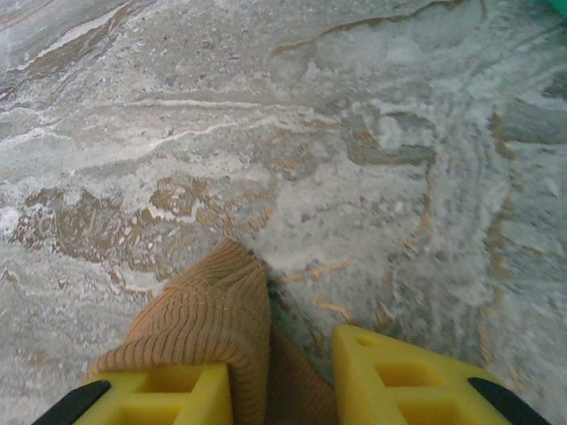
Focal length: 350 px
From the viewpoint of this photo, the point at (161, 306) is 0.09 m away.
Between the point at (204, 66) and the point at (484, 331), the object deeper in the scene is the point at (204, 66).
In camera coordinates, the point at (259, 367) has a depth of 0.08 m.
From the lens, the point at (496, 64) is about 0.10 m away.
